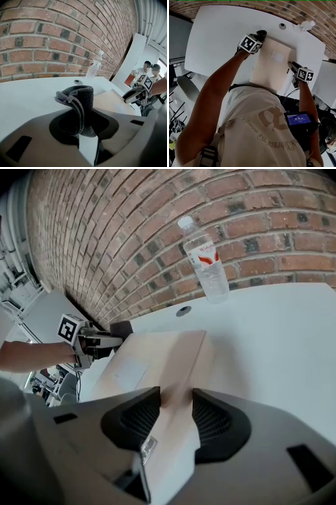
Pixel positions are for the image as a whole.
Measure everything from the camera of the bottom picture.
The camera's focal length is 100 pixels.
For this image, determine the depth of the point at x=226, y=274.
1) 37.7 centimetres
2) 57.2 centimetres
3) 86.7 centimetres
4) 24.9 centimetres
4
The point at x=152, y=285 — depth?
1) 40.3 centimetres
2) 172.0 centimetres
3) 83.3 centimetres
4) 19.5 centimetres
1
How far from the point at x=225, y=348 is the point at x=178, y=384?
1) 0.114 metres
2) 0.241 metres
1
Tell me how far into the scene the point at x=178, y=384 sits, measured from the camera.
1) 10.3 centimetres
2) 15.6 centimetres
1
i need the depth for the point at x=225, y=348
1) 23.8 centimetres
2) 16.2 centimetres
2
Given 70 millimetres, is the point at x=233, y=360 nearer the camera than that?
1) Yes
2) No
2
